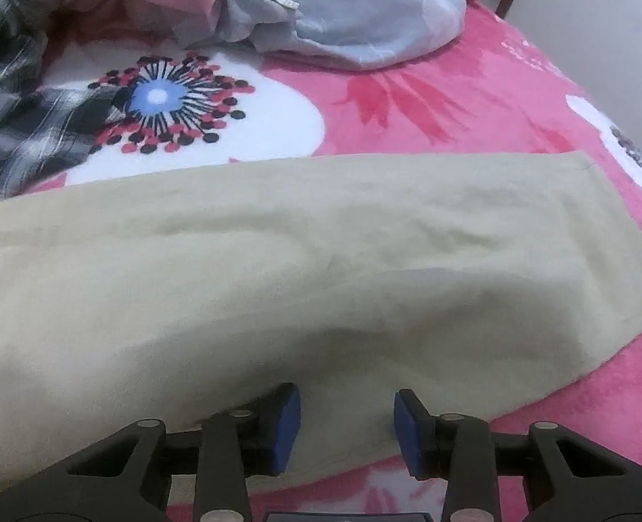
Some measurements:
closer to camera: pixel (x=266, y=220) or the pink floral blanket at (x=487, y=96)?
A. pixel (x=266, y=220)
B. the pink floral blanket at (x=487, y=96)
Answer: A. pixel (x=266, y=220)
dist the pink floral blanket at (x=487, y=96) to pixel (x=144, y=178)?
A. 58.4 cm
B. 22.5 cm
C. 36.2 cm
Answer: C. 36.2 cm
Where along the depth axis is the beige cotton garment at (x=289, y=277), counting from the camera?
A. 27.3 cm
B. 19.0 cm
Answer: B. 19.0 cm
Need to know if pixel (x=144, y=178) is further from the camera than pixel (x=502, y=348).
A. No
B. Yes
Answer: B. Yes
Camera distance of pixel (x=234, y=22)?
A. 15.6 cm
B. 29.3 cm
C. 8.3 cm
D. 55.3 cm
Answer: B. 29.3 cm
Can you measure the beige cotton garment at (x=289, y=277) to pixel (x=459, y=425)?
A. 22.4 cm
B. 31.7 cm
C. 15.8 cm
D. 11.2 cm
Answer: D. 11.2 cm
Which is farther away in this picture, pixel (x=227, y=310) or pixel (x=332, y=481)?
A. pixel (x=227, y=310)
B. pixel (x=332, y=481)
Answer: A. pixel (x=227, y=310)
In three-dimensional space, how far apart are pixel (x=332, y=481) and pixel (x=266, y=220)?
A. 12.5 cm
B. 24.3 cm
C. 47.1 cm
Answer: A. 12.5 cm
